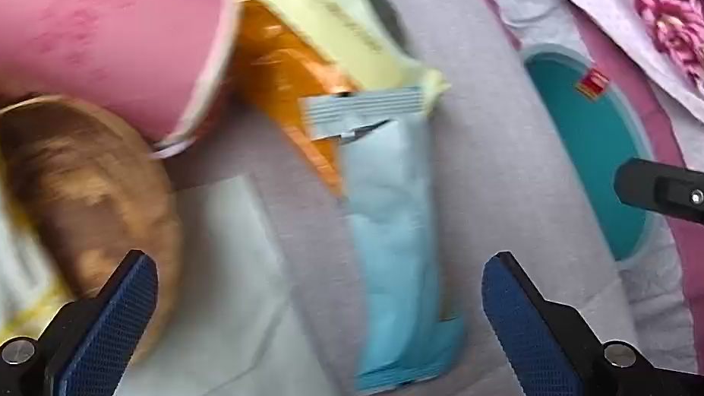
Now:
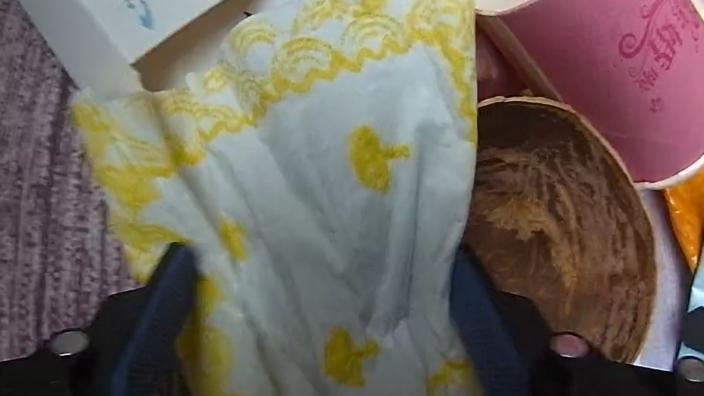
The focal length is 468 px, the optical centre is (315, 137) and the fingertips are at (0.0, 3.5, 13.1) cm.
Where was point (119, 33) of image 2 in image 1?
out of view
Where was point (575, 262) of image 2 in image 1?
[135, 214]
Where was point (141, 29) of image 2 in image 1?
out of view
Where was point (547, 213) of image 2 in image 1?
[104, 179]
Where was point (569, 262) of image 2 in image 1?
[132, 215]
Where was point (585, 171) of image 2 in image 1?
[106, 140]
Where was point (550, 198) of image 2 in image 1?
[98, 167]
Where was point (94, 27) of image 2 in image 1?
out of view
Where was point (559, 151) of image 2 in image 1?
[81, 130]
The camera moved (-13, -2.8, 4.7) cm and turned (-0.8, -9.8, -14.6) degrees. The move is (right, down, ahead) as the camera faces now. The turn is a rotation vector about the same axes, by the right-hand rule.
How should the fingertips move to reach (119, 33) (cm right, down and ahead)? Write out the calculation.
Match in image 1: out of view, so can't triangulate
Estimated depth ≈ 11.8 cm
Right of the camera ≈ -5.4 cm
Down from the camera ≈ -2.8 cm
Offset = (right, down, depth) − fingertips = (-5.4, -2.8, 11.8) − (0.0, 3.5, 13.1) = (-5.4, -6.3, -1.3) cm
Would closing now pinch that exact spot? no
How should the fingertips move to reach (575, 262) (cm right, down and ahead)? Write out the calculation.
Match in image 1: (135, 214)
Lens distortion: too large to triangulate
Estimated depth ≈ 13.0 cm
Right of the camera ≈ 8.3 cm
Down from the camera ≈ 4.0 cm
Offset = (right, down, depth) − fingertips = (8.3, 4.0, 13.0) − (0.0, 3.5, 13.1) = (8.3, 0.5, -0.1) cm
Would closing now pinch that exact spot? no
